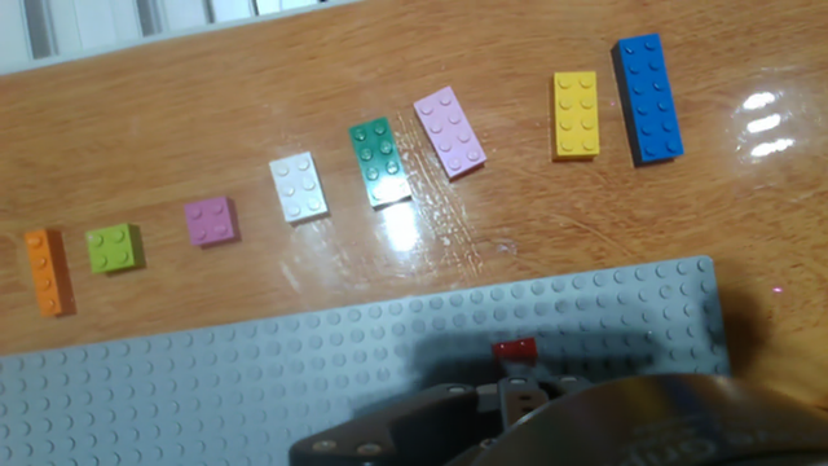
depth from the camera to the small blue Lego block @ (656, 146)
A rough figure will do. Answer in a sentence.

The small blue Lego block @ (656, 146) sits 223 mm from the camera.

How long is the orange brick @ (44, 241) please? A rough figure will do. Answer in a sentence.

The longest measurement of the orange brick @ (44, 241) is around 32 mm.

